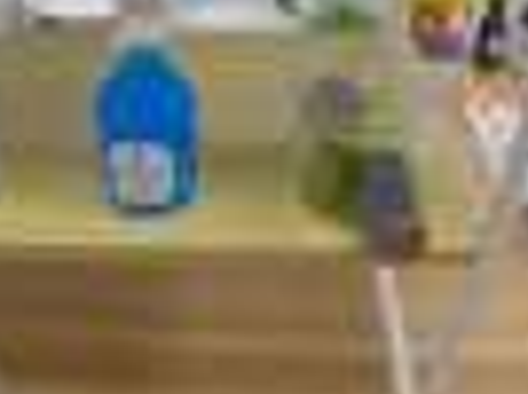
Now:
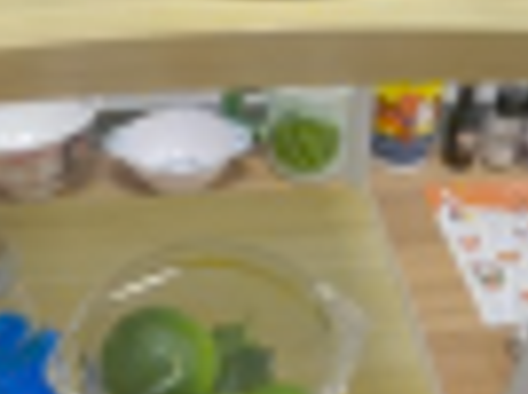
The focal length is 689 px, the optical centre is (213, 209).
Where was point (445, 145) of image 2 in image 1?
[476, 50]
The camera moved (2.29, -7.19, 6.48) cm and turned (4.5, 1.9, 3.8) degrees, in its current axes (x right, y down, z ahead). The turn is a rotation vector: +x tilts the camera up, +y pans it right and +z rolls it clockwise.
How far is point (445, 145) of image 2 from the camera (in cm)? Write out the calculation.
In image 1: (476, 50)
Lens distortion: too large to triangulate
Depth by eye ≈ 66.0 cm
